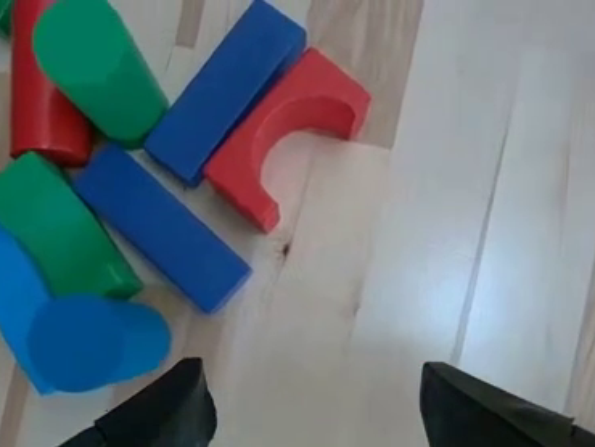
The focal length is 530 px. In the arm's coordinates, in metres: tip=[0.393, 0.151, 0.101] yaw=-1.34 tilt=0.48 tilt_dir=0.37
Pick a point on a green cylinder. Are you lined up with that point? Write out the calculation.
Green cylinder: pixel (92, 63)
Spot straight below the gripper: (315, 369)
Gap right in the picture ≈ -0.069 m
Gap up in the picture ≈ 0.093 m
Picture right, in the arm's axes = (cos(yaw), sin(yaw)) = (cos(-1.34), sin(-1.34)) = (0.229, -0.973)
Picture up, in the arm's axes = (-sin(yaw), cos(yaw)) = (0.973, 0.229)
Move = gap right × picture right + gap up × picture up = -0.069 × (0.229, -0.973) + 0.093 × (0.973, 0.229) = (0.075, 0.088) m
Target = tip + move = (0.393, 0.151) + (0.075, 0.088) = (0.468, 0.239) m
Distance to move = √(0.075² + 0.088²) = 0.116 m
Lined up (within 0.02 m)? 0.116 ≥ 0.02, so no
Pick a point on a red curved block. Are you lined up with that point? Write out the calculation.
Red curved block: pixel (317, 98)
Spot straight below the gripper: (315, 369)
Gap right in the picture ≈ 0.000 m
Gap up in the picture ≈ 0.097 m
Picture right, in the arm's axes = (cos(yaw), sin(yaw)) = (cos(-1.34), sin(-1.34)) = (0.229, -0.973)
Picture up, in the arm's axes = (-sin(yaw), cos(yaw)) = (0.973, 0.229)
Move = gap right × picture right + gap up × picture up = 0.000 × (0.229, -0.973) + 0.097 × (0.973, 0.229) = (0.094, 0.022) m
Target = tip + move = (0.393, 0.151) + (0.094, 0.022) = (0.487, 0.173) m
Distance to move = √(0.094² + 0.022²) = 0.097 m
Lined up (within 0.02 m)? 0.097 ≥ 0.02, so no
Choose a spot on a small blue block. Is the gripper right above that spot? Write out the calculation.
Small blue block: pixel (131, 201)
Spot straight below the gripper: (315, 369)
Gap right in the picture ≈ -0.071 m
Gap up in the picture ≈ 0.064 m
Picture right, in the arm's axes = (cos(yaw), sin(yaw)) = (cos(-1.34), sin(-1.34)) = (0.229, -0.973)
Picture up, in the arm's axes = (-sin(yaw), cos(yaw)) = (0.973, 0.229)
Move = gap right × picture right + gap up × picture up = -0.071 × (0.229, -0.973) + 0.064 × (0.973, 0.229) = (0.046, 0.084) m
Target = tip + move = (0.393, 0.151) + (0.046, 0.084) = (0.439, 0.235) m
Distance to move = √(0.046² + 0.084²) = 0.096 m
Lined up (within 0.02 m)? 0.096 ≥ 0.02, so no
